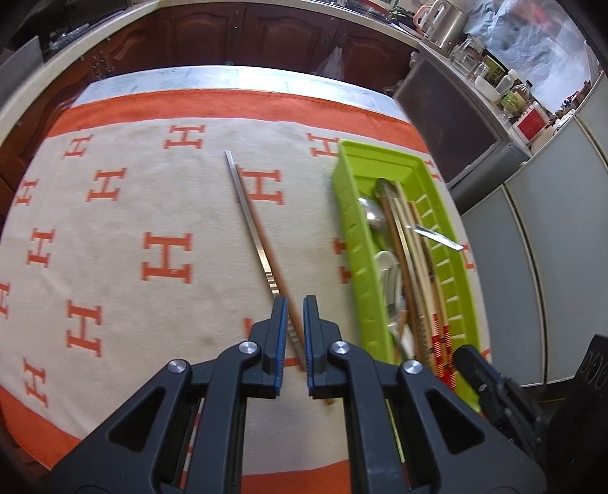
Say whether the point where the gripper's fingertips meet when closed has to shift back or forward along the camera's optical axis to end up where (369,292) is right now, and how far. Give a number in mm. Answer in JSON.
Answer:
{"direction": "forward", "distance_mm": 43}

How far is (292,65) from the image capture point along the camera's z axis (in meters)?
0.783

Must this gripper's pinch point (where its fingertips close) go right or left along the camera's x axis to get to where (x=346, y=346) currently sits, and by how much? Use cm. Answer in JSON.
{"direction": "right", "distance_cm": 1.8}

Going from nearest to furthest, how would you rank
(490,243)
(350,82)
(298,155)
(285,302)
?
(285,302)
(298,155)
(490,243)
(350,82)

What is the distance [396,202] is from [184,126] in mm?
264

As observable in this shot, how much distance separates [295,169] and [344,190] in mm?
64

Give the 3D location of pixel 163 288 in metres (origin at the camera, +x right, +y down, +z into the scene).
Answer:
(-0.109, 0.041, 0.165)

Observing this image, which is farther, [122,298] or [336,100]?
[336,100]

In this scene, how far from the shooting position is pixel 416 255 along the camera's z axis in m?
0.212

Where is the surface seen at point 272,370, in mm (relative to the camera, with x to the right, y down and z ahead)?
(-9, 46, 73)

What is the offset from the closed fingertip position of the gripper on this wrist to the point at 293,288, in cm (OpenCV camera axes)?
(-0.3, 0.7, 6.1)

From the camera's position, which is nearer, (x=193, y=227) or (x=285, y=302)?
(x=285, y=302)

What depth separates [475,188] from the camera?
563 mm

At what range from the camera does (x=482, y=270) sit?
1.665ft

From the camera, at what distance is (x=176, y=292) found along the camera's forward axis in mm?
167

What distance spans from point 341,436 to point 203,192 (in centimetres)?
25.7

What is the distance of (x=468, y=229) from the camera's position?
0.579 metres

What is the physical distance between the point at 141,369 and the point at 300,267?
0.163m

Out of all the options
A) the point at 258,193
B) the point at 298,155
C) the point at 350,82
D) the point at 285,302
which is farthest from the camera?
the point at 350,82

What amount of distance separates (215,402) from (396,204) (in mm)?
238

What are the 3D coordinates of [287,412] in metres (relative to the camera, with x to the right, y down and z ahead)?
(-0.008, 0.136, 0.146)

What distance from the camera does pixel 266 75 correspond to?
0.339 meters

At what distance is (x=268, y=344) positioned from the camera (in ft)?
0.269

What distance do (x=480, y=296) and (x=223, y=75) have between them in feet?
1.723

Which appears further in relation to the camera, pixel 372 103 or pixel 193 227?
pixel 372 103

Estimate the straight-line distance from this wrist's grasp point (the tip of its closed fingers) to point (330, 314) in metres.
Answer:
0.071

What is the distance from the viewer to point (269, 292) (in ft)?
0.608
